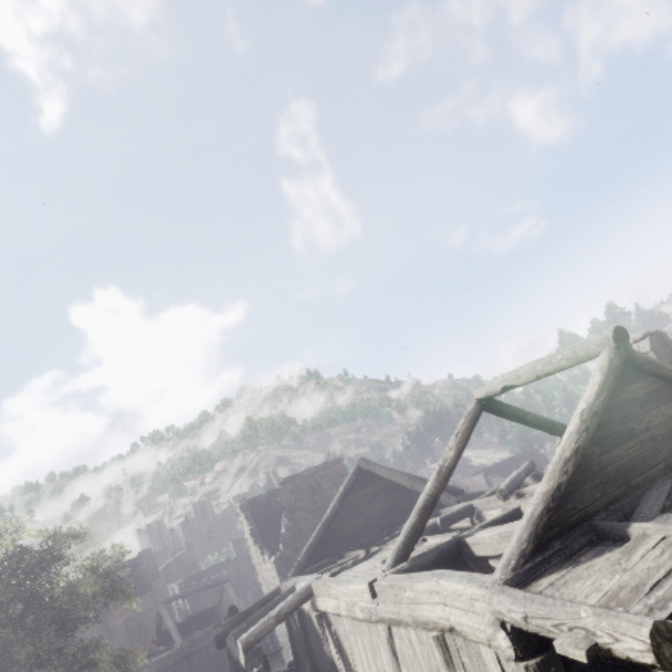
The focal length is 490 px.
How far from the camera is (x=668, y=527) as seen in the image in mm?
6202

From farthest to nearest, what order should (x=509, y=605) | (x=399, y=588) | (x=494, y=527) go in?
1. (x=494, y=527)
2. (x=399, y=588)
3. (x=509, y=605)

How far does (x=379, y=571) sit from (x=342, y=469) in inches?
726

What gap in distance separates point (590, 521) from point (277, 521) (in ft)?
93.4

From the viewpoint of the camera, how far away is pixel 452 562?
11.6 m

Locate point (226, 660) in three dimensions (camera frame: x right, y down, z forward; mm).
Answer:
(-7172, 21991, 32668)

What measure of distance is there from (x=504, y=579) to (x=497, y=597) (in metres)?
0.36

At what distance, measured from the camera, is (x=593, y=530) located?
720 cm

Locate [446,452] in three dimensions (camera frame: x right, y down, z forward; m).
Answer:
(2.91, 3.08, 12.29)

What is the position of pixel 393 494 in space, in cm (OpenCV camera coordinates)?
(262, 710, 2114)

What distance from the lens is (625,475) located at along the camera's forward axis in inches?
316

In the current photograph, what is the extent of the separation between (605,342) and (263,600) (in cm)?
1509

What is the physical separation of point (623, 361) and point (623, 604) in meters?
4.90

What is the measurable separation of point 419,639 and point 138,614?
5894cm

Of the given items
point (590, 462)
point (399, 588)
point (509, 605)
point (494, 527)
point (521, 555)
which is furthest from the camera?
point (494, 527)

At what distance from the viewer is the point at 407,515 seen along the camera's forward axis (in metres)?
20.9

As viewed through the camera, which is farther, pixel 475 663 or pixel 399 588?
pixel 399 588

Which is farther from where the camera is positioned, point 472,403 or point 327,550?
point 327,550

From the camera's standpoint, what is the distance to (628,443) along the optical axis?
8.30 metres

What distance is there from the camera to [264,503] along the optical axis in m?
33.3

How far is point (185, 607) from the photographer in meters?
70.0

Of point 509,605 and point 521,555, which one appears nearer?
point 509,605

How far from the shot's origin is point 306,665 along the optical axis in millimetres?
16707
